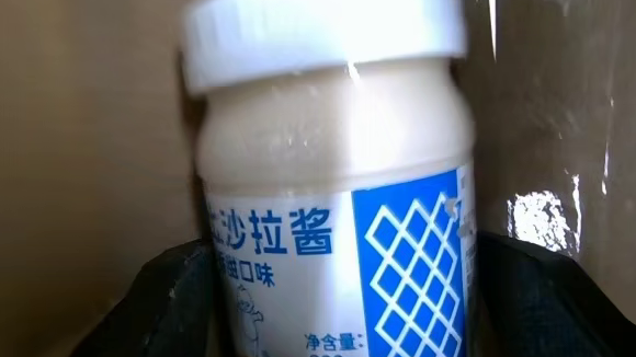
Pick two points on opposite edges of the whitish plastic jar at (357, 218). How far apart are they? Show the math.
True size ≈ 5.0 cm
Edge pixels: (213, 231), (473, 209)
Apparent size = √((473 − 213)² + (231 − 209)²) = 261 px
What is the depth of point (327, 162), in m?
0.068
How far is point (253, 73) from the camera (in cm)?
7.1
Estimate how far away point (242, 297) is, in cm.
8.0
